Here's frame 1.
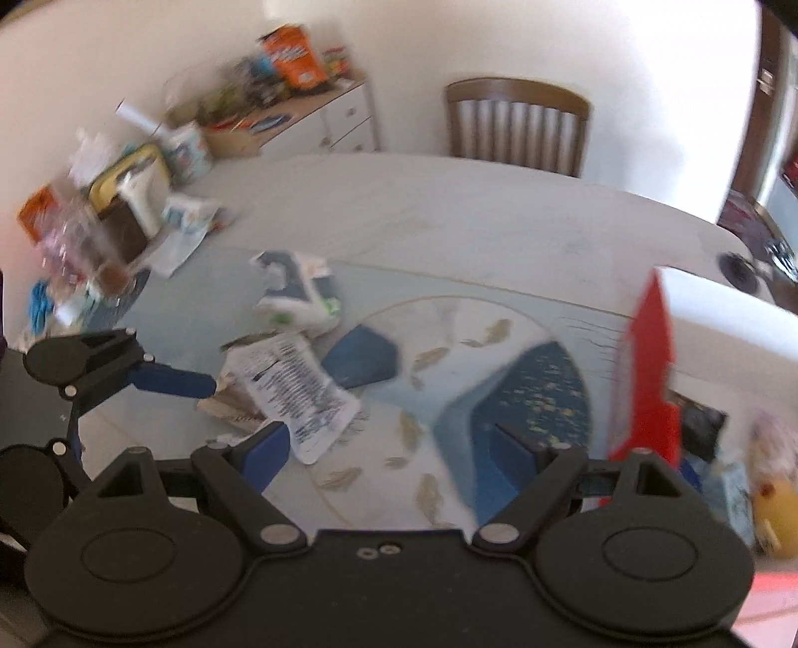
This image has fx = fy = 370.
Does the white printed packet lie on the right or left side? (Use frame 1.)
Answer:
left
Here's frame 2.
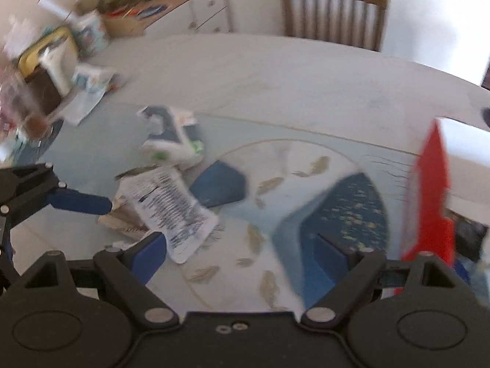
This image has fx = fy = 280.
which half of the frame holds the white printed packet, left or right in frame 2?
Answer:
left
